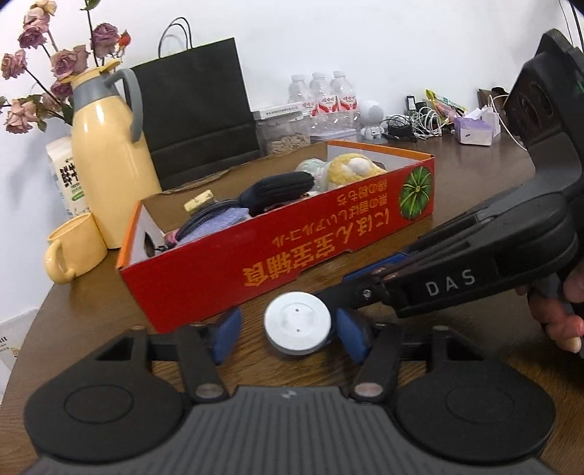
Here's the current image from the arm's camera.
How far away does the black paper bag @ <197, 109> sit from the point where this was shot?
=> 49.6 centimetres
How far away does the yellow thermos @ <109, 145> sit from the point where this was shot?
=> 33.6 centimetres
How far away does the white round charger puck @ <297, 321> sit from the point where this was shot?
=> 15.5 centimetres
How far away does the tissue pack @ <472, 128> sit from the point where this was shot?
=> 57.6 centimetres
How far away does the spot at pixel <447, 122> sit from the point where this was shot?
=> 73.5 centimetres
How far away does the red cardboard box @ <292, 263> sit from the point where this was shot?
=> 23.0 centimetres
